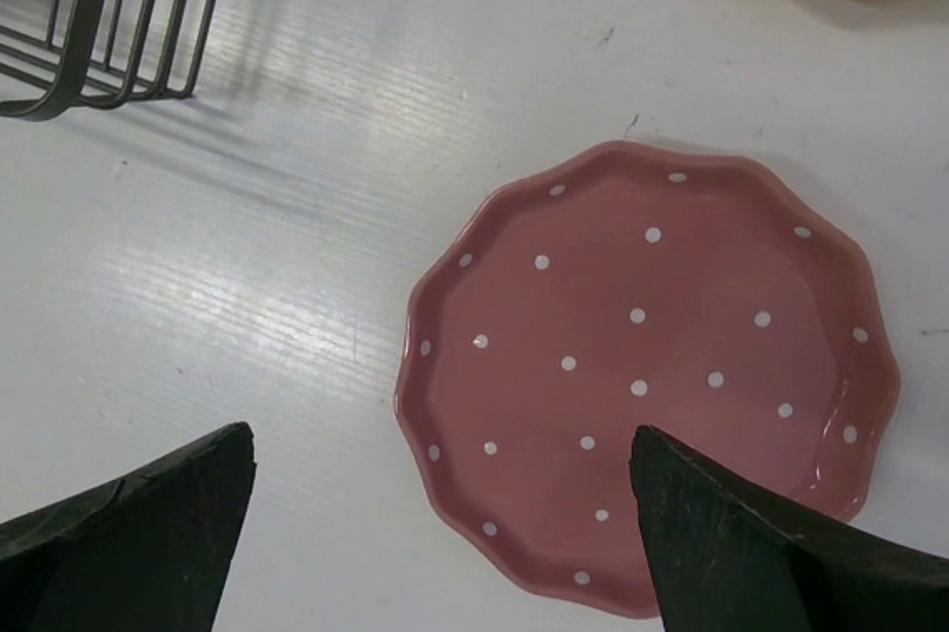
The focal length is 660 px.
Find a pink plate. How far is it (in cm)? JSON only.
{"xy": [637, 285], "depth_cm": 27.1}
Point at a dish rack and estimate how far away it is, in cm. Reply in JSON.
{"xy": [20, 39], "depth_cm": 29.9}
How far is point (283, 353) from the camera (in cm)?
31.5
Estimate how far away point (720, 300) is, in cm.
26.6
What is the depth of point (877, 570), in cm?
6.8
